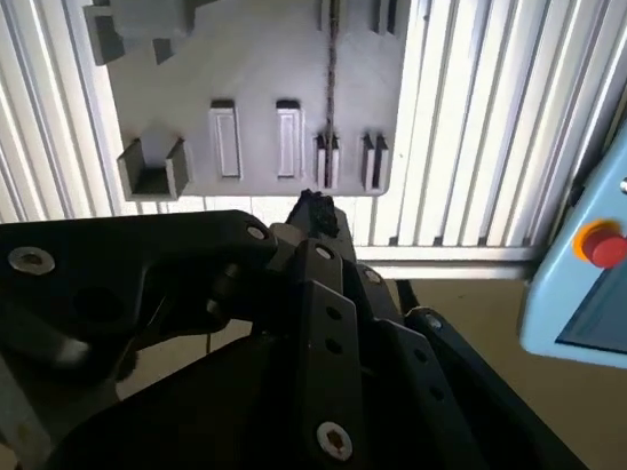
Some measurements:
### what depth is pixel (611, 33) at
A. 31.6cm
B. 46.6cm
A.

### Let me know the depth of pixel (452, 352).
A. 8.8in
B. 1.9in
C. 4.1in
C.

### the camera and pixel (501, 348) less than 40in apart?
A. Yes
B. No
B.

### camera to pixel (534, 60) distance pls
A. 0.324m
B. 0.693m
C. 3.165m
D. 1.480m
A.

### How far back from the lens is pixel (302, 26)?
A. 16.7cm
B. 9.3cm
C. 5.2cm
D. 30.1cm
D.

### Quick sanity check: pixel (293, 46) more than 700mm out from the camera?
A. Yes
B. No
B.

